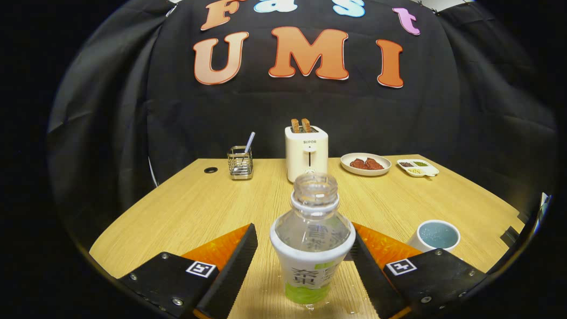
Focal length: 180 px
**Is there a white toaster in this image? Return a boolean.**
true

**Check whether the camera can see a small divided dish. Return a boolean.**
true

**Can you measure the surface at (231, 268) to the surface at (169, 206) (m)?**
approx. 0.393 m

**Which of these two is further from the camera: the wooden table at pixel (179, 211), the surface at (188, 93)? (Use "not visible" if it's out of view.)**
the surface at (188, 93)

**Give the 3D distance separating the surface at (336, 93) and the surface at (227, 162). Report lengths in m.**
approx. 0.553 m

